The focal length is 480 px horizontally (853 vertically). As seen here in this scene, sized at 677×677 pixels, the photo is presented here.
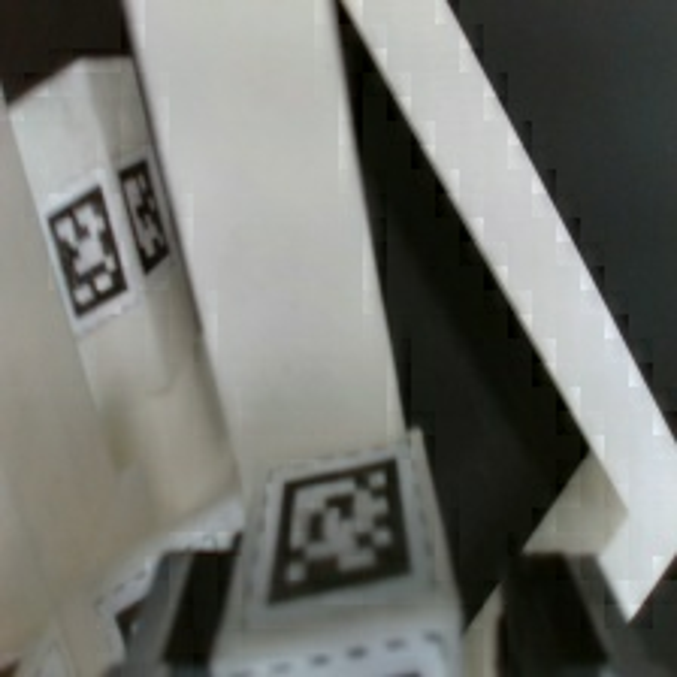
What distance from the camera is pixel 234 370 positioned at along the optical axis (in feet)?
0.297

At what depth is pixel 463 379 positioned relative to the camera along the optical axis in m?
0.189

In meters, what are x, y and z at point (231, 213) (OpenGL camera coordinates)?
(-0.020, 0.012, -0.087)

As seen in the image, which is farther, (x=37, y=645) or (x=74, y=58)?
(x=74, y=58)

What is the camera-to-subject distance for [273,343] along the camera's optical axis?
0.090m

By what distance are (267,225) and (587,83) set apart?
0.137m

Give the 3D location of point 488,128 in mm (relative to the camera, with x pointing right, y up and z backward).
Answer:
(44, 35, -144)

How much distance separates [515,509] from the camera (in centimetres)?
19.7

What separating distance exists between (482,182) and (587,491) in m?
0.086

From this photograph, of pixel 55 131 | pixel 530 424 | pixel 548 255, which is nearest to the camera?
pixel 55 131

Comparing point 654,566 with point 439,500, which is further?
point 439,500

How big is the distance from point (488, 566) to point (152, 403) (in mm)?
142

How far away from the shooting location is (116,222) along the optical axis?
0.384 feet

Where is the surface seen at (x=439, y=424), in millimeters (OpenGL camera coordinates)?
(39, -21, -192)

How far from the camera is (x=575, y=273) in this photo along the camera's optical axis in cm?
15.0

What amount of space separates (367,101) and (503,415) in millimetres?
88

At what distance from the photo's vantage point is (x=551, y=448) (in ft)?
0.632

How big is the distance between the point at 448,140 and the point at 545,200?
0.104ft

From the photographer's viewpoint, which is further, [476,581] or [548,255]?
[476,581]

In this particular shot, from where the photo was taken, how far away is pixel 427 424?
0.630ft

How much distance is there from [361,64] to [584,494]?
0.124 meters

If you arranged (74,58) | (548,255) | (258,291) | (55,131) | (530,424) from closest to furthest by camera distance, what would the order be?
1. (258,291)
2. (55,131)
3. (548,255)
4. (74,58)
5. (530,424)

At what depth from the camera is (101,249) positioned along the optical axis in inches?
4.62
